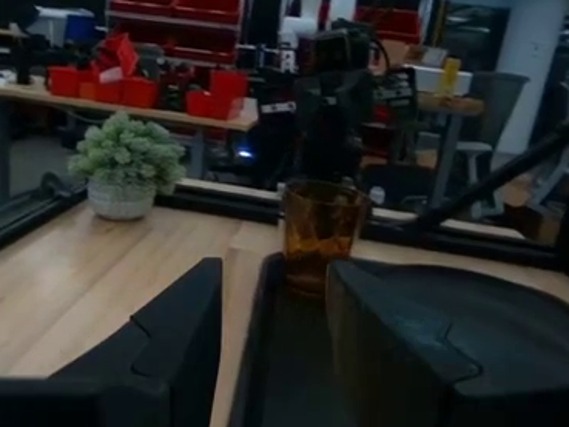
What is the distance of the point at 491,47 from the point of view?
5.070 m

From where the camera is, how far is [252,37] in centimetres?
462.8

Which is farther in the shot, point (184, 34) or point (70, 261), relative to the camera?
point (184, 34)

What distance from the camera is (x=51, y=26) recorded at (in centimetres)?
434.8

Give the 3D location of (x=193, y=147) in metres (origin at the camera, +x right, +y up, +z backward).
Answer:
(-0.519, 0.375, -2.781)

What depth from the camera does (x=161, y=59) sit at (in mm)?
2401

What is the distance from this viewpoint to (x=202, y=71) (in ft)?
8.054

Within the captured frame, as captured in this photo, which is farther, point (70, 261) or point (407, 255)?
point (407, 255)

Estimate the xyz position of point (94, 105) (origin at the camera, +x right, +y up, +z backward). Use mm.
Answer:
(-886, 503, -2240)

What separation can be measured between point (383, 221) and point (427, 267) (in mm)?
183

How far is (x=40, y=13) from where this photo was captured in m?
4.363

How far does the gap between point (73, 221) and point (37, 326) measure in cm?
25.8

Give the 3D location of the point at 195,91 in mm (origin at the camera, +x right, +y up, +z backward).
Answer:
(-412, 556, -2239)

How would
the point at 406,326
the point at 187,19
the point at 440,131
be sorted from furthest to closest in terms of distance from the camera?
the point at 187,19
the point at 440,131
the point at 406,326

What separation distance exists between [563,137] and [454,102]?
5.108ft

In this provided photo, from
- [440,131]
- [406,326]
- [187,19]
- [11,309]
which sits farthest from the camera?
[187,19]

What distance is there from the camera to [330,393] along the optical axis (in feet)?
1.317

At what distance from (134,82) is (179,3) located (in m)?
2.537

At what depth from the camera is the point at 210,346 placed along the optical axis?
0.084 meters

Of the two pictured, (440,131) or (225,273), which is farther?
(440,131)

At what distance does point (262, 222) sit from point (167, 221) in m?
0.146

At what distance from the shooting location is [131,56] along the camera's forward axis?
237.7 centimetres

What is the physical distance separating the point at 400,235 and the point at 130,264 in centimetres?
39.9
